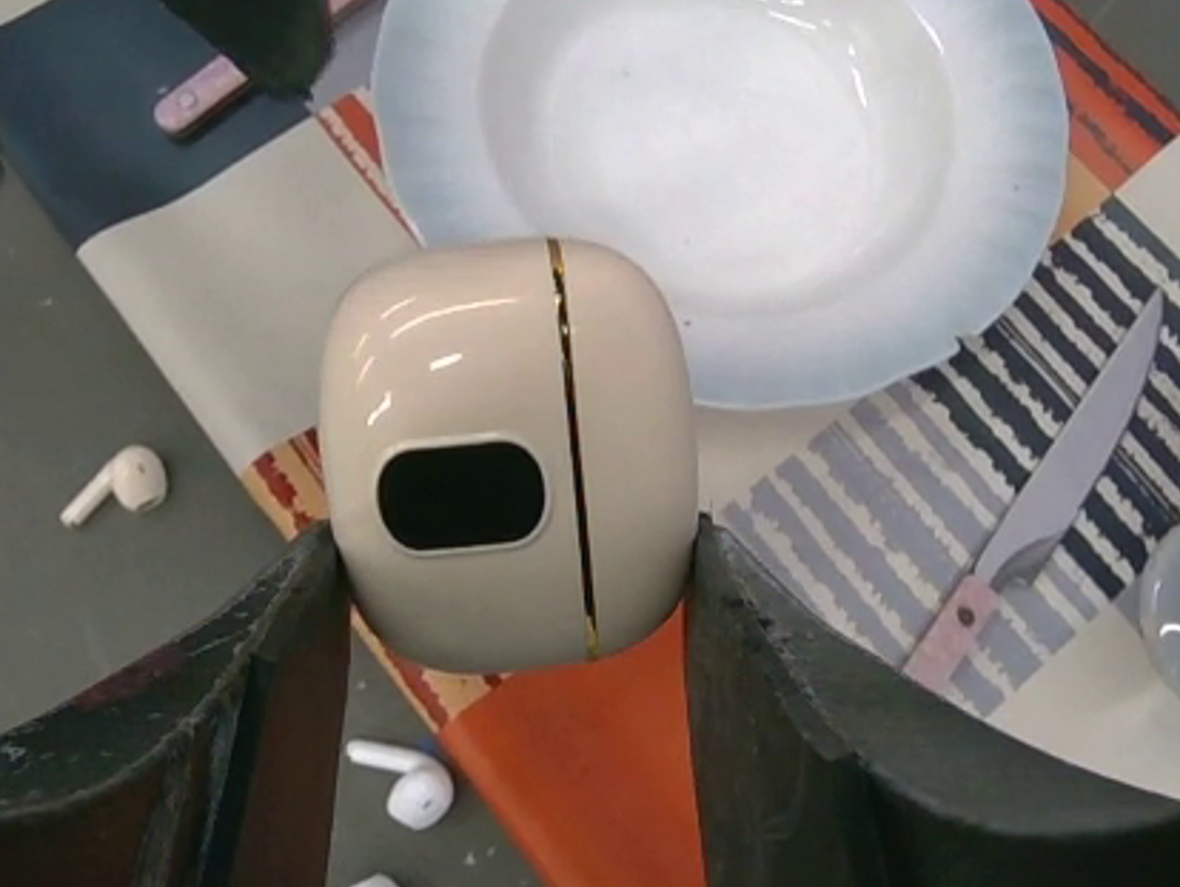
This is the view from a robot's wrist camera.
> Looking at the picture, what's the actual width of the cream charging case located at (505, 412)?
4.3 cm
